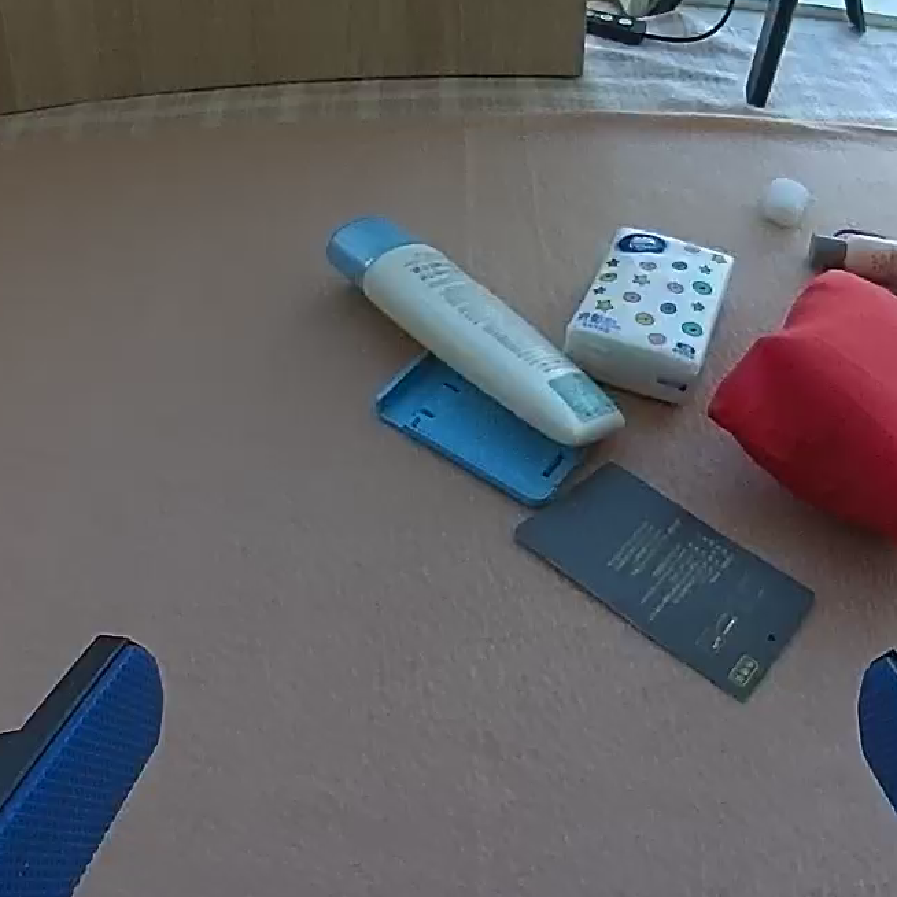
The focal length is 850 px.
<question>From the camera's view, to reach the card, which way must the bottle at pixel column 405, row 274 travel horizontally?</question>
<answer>Right.</answer>
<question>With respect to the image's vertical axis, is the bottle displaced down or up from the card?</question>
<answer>Up.</answer>
